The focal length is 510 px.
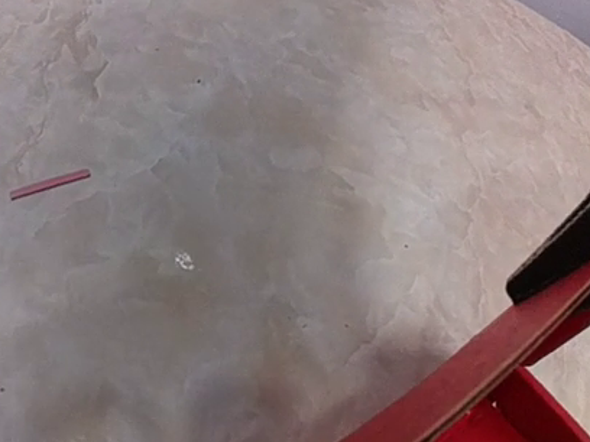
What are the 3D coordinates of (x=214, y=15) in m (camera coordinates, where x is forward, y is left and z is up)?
(0.282, 0.045, 0.122)

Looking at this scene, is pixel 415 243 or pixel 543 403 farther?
pixel 415 243

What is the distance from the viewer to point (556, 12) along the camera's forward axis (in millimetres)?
484

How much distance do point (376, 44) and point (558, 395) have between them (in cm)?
22.9

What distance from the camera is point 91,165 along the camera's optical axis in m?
0.206

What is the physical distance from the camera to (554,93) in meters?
0.353

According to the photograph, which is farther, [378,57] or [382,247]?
[378,57]

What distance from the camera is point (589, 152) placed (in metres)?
0.327

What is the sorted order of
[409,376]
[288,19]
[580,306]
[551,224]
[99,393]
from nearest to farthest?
[580,306], [99,393], [409,376], [551,224], [288,19]

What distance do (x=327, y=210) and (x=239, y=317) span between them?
6.7cm

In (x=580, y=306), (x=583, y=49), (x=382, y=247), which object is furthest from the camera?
(x=583, y=49)

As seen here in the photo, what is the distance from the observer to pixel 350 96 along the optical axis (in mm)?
275

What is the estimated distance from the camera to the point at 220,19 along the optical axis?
282mm

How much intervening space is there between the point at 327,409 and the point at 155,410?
6.3cm

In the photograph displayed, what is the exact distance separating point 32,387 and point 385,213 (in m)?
0.168

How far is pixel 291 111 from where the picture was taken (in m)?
0.255

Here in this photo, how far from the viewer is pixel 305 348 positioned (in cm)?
19.1

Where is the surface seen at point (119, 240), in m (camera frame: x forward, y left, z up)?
(0.192, 0.069, -0.007)

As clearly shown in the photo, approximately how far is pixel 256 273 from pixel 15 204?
0.104 m

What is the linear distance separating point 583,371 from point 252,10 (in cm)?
27.5

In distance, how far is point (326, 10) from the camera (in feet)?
1.034

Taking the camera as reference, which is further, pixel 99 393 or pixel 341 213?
pixel 341 213

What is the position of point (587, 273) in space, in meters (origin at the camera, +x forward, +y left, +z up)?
(0.085, -0.055, -0.009)
